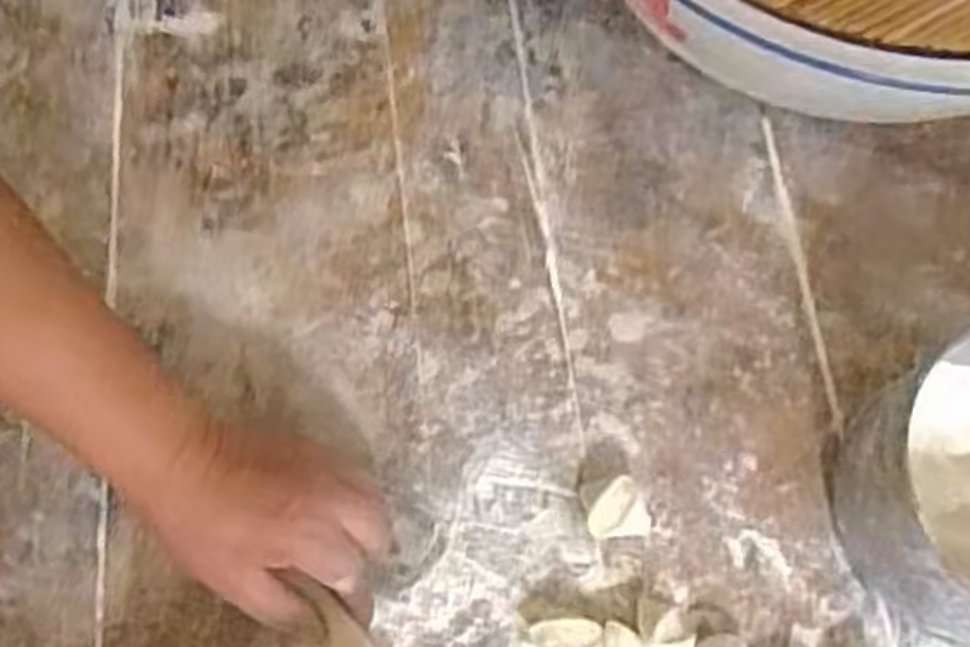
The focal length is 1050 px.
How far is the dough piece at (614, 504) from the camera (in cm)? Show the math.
Edges: (618, 474), (618, 540)
Physical size ≈ 3.3 cm
Size in pixels = 540 - 474 = 66 px
Distance = focal length × physical size / size in pixels = 1050 × 3.3 / 66 = 52.5 cm
